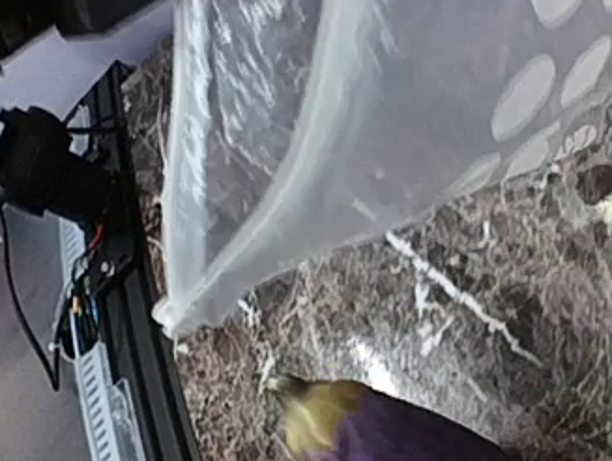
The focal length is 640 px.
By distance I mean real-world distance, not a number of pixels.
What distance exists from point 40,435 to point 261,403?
298 millimetres

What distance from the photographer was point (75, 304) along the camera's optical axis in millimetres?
611

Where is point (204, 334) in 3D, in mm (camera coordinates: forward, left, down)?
(483, 78, 79)

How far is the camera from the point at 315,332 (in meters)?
0.416

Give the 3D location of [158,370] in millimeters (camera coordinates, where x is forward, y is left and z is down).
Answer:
(504, 121, 113)

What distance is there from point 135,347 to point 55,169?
0.572 ft

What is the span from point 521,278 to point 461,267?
39 mm

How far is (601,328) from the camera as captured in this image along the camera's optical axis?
0.978 ft

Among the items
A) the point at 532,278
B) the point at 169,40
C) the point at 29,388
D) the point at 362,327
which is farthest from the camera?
the point at 169,40

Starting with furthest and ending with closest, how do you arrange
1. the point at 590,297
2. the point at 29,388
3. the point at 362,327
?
the point at 29,388 → the point at 362,327 → the point at 590,297

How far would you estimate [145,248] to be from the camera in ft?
1.879

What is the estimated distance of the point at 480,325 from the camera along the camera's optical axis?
13.51 inches

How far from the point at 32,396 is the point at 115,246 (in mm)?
191

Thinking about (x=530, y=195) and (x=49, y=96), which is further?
(x=49, y=96)

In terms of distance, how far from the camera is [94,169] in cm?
60.2

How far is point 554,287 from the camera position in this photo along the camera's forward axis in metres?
0.322

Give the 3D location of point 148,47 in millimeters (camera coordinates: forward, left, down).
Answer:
(753, 197, -220)

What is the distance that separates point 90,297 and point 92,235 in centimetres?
6.3

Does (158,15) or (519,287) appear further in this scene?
(158,15)

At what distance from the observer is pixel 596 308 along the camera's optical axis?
30.3 centimetres

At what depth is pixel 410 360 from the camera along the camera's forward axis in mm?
364

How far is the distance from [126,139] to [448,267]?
0.423m
